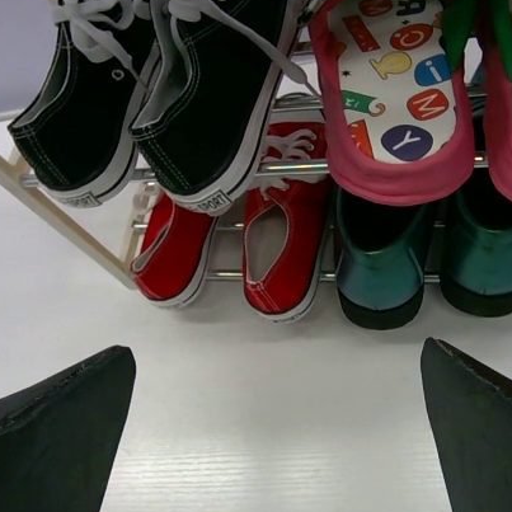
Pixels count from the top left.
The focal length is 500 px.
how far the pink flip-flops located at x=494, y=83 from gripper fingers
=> Roughly 0.221 meters
